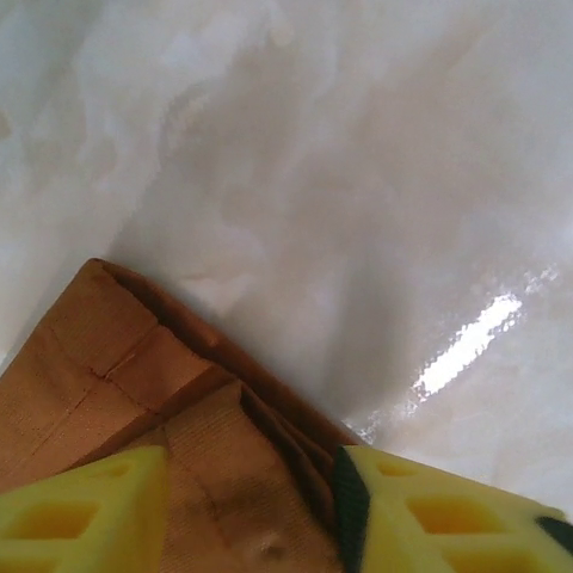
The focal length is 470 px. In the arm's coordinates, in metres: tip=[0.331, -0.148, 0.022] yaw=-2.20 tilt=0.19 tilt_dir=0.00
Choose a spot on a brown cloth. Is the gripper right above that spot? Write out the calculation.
Brown cloth: at (119, 369)
Going straight down, the gripper lands at: (254, 465)
Error right in the picture ≈ -0.028 m
Error up in the picture ≈ 0.018 m
Picture right, in the arm's axes = (cos(yaw), sin(yaw)) = (cos(-2.20), sin(-2.20)) = (-0.589, -0.808)
Picture up, in the arm's axes = (-sin(yaw), cos(yaw)) = (0.808, -0.589)
Move = error right × picture right + error up × picture up = -0.028 × (-0.589, -0.808) + 0.018 × (0.808, -0.589) = (0.031, 0.012) m
Target = tip + move = (0.331, -0.148) + (0.031, 0.012) = (0.362, -0.136) m
Distance to move = √(0.031² + 0.012²) = 0.033 m
Lined up (within 0.02 m)? 0.033 ≥ 0.02, so no
